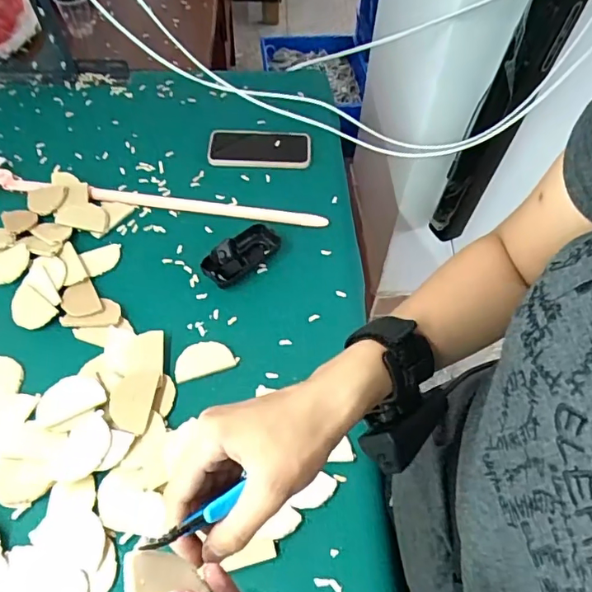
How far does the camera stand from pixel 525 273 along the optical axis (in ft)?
1.101

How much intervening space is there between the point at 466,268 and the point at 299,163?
0.472m

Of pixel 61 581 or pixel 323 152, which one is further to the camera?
pixel 323 152

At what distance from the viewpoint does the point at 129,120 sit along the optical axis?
831 mm

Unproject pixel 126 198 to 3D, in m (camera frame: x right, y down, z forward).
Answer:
(-0.249, -0.144, 0.713)

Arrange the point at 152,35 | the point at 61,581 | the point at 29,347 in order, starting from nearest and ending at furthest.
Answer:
the point at 61,581 → the point at 29,347 → the point at 152,35

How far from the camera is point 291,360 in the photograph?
57.8 centimetres

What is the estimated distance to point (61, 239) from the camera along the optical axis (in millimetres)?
652

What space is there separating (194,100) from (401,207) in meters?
0.467

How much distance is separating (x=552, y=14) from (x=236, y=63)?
172.1 centimetres

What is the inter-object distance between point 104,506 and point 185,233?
1.189 feet

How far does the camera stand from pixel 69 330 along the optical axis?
0.588 metres

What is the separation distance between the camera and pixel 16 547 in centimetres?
45.2

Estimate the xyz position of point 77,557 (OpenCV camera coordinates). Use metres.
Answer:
(-0.202, 0.242, 0.447)

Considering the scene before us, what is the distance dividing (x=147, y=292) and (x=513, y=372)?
0.496m

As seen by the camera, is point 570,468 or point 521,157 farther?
point 521,157

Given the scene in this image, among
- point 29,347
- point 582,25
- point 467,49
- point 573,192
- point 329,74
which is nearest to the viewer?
point 573,192

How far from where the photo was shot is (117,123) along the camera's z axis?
0.823 meters

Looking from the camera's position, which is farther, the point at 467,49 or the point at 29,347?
the point at 467,49

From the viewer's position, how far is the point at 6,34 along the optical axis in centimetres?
92.9

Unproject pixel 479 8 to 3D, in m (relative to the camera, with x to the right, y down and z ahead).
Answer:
(0.258, -0.405, 0.683)

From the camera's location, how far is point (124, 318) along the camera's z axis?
0.596m

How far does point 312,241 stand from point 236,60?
1.727 m
